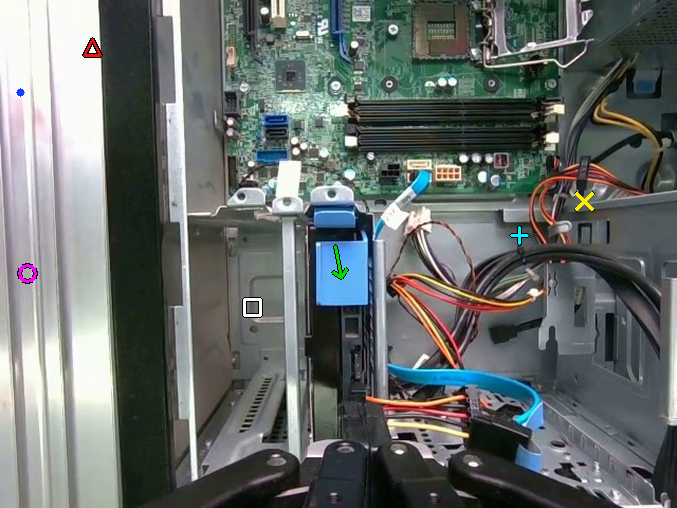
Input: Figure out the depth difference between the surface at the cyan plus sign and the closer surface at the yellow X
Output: 0.044 metres
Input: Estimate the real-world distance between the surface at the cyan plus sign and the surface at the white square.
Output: 0.215 metres
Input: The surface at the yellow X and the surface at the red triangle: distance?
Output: 0.378 metres
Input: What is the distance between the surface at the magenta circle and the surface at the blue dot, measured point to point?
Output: 0.141 metres
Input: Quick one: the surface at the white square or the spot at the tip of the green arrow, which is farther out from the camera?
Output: the surface at the white square
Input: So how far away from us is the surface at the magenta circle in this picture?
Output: 0.328 metres
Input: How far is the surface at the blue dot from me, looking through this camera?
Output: 0.321 metres
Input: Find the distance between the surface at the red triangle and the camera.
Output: 0.319 metres
